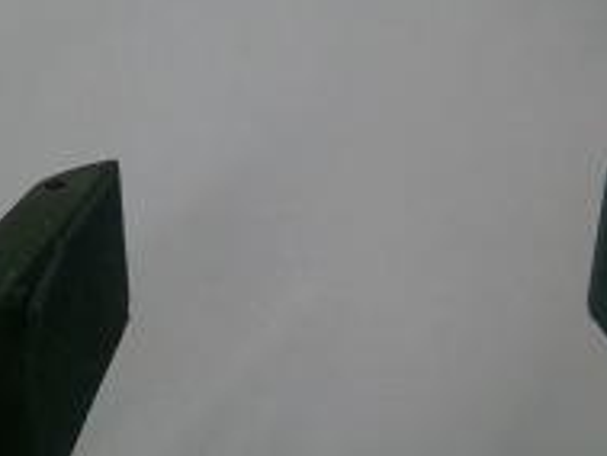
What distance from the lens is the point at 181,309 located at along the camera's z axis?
0.189m

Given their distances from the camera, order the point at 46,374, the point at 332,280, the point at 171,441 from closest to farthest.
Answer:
1. the point at 46,374
2. the point at 171,441
3. the point at 332,280

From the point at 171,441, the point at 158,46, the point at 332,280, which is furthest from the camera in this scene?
the point at 158,46

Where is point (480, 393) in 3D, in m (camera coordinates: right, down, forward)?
(0.049, 0.046, 0.196)

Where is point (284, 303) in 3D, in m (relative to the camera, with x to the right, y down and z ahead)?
(-0.006, 0.021, 0.196)

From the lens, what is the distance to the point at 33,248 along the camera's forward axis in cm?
7.6

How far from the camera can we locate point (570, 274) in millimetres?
219

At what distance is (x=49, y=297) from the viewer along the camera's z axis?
0.074 m

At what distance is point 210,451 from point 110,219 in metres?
0.100

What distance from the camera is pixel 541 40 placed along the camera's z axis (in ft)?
0.865

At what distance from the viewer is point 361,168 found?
22.0 cm

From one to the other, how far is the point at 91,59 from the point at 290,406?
12.4cm

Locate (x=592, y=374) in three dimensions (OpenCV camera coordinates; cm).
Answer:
(8.4, 4.2, 20.5)

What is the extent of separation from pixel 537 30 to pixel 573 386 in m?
0.138

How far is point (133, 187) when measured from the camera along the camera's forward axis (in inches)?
7.96

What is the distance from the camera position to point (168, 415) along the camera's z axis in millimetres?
177

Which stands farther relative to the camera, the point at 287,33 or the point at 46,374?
the point at 287,33

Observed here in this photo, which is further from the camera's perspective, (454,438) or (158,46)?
(158,46)

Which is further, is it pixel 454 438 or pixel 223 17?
pixel 223 17

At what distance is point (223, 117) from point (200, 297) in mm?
61

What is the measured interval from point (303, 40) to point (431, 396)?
126mm

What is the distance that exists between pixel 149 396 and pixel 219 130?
3.32 inches

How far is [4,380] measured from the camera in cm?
7.0
